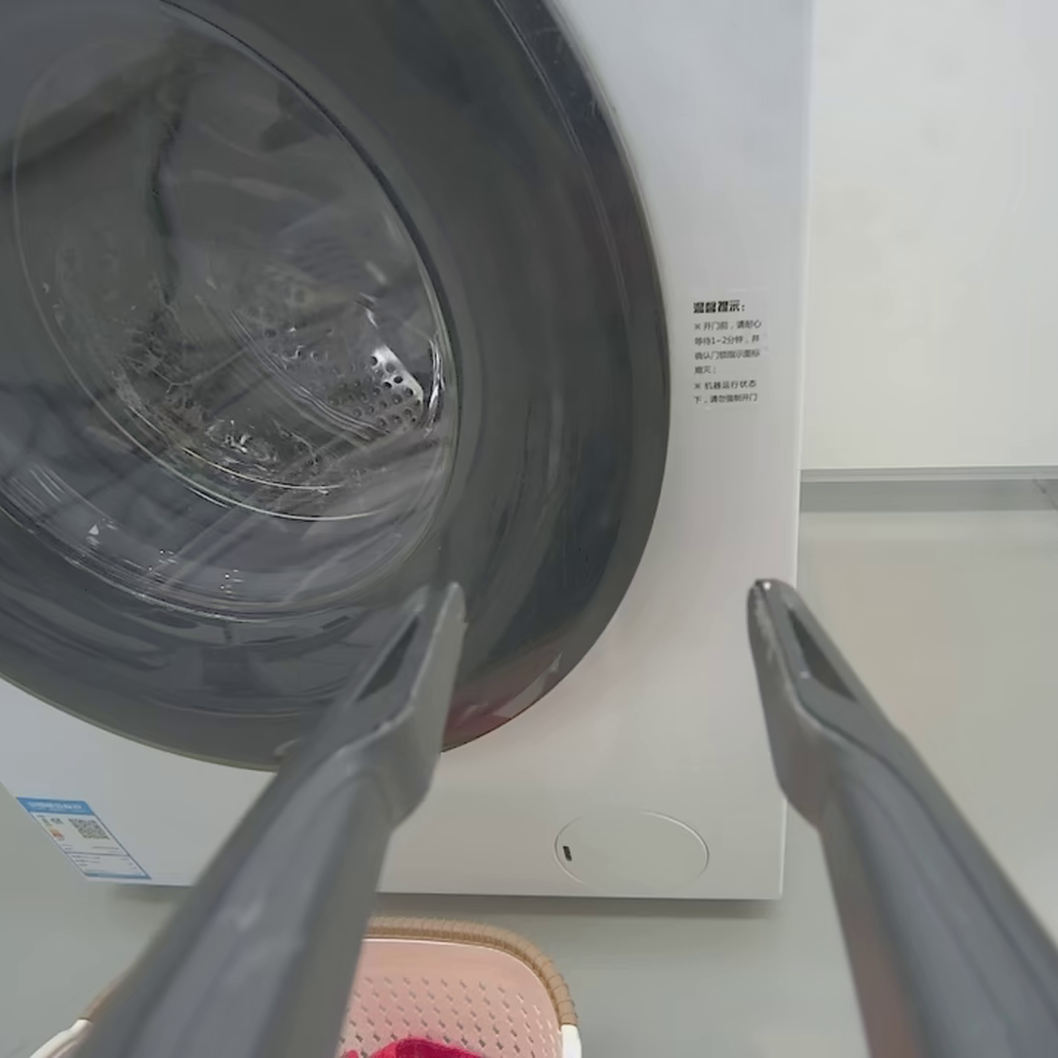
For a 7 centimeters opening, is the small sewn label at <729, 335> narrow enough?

yes

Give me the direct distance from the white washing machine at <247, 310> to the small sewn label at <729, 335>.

25.0 centimeters

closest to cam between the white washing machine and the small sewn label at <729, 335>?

the small sewn label

